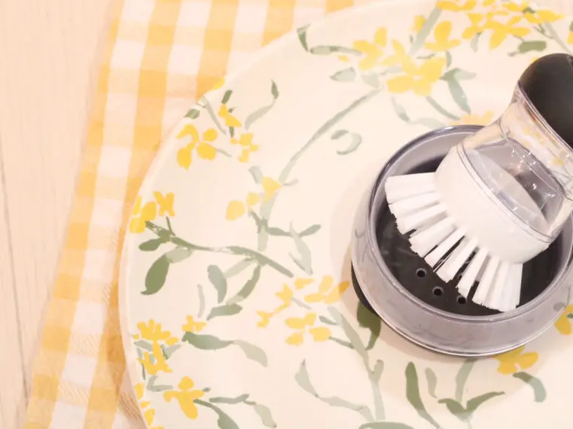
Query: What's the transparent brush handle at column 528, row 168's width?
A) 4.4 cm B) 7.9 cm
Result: A
